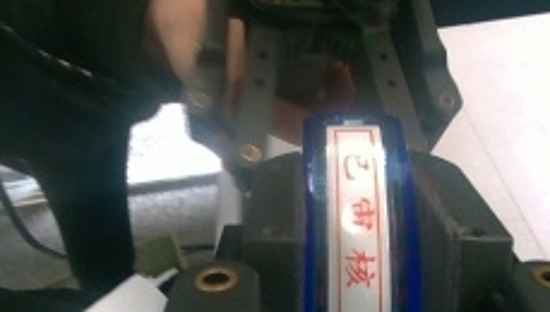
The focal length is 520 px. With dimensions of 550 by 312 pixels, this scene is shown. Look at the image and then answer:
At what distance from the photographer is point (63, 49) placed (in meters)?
0.282

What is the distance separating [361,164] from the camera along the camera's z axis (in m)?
0.092

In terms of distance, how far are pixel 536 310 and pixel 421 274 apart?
0.081 feet

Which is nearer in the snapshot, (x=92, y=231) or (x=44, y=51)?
(x=44, y=51)

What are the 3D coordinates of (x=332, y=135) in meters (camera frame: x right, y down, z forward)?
(0.011, -0.004, 0.095)

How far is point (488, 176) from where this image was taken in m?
0.353

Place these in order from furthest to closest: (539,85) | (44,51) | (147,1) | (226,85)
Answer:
(539,85) > (44,51) > (147,1) > (226,85)

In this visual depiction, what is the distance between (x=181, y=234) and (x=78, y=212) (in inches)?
32.19

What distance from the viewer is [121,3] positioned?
0.257m

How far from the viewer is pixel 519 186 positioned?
1.125 feet

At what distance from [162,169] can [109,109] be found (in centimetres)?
120.1

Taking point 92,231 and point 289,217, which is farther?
point 92,231

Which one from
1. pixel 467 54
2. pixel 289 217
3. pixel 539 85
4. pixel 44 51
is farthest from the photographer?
pixel 467 54

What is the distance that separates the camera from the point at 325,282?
0.085 meters

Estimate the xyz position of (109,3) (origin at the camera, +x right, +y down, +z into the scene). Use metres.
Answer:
(-0.080, -0.074, 0.260)

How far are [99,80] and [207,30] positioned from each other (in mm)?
137

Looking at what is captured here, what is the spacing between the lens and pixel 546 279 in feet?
0.229

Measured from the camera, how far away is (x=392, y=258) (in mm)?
86

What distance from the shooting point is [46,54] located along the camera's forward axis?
0.923 feet

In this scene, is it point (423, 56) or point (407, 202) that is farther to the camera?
point (423, 56)

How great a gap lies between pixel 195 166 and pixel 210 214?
201 millimetres

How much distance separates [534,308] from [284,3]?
4.99 inches

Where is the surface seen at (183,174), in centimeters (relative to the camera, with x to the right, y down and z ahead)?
(-24.7, 5.0, 145.0)
